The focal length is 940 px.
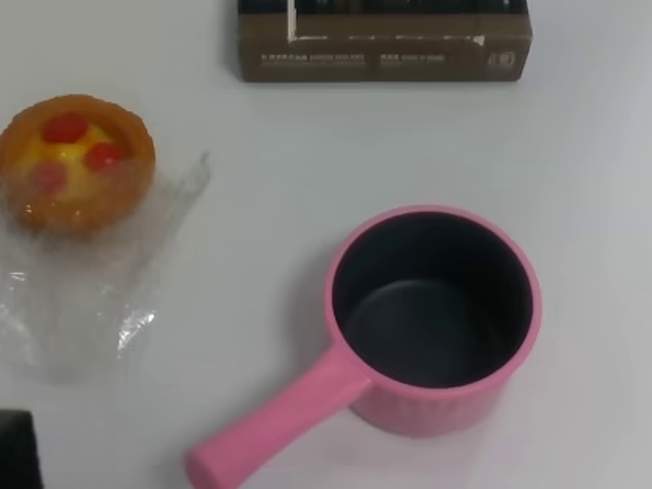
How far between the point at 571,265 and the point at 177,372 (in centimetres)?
17.3

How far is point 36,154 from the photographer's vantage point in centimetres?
39.7

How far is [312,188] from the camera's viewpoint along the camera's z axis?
1.417 feet

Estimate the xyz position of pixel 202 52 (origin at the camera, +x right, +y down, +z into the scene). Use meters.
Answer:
(-0.062, -0.097, 0.479)

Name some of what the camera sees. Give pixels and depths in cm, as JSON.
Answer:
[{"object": "pink pot", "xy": [416, 336], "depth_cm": 38.6}]

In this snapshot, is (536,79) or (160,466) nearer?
(160,466)

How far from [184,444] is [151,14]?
23.7 centimetres

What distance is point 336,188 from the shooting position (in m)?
0.432

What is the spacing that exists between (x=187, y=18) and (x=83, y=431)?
22.8 cm

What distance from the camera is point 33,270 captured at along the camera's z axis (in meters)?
0.403

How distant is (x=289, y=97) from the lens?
46.2 centimetres

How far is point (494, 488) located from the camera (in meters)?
0.353

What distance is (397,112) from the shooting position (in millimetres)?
458

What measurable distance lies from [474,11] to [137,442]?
0.248 meters

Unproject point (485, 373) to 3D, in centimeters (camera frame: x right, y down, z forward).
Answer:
(6.4, 5.2, 37.5)

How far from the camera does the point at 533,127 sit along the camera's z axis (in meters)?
0.452

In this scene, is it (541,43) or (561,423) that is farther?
(541,43)
